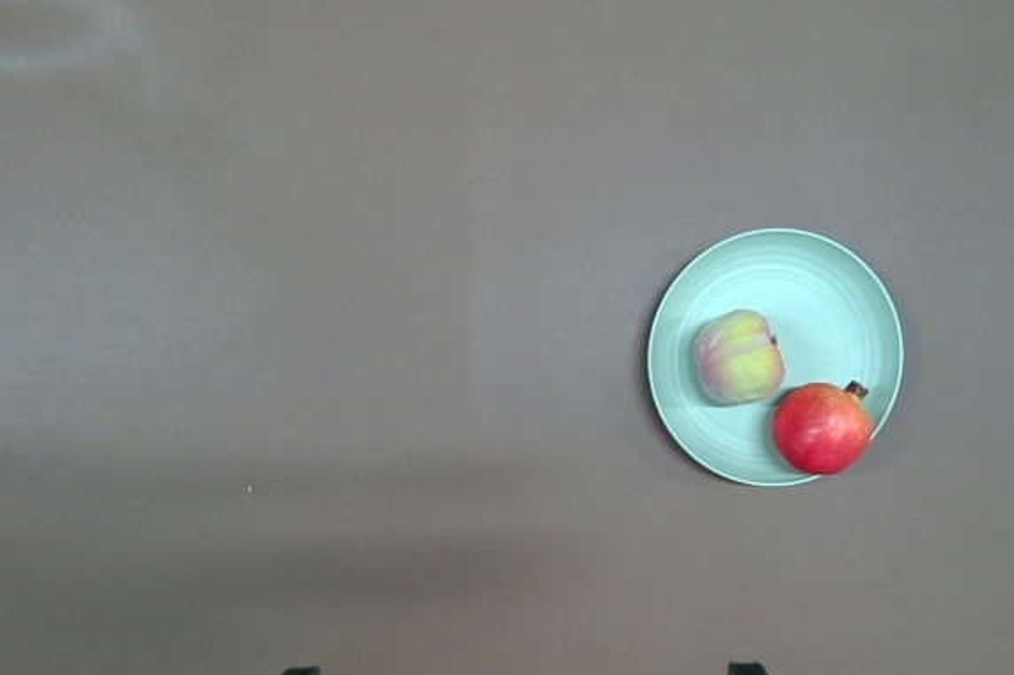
**Question:** Which vertical edge of the frame is the closest one to the red fruit seen at (821,426), right or left?
**Answer:** Right.

**Question:** Is a small rightward camera yaw a good way to centre the red fruit seen at (821,426)?
**Answer:** Yes.

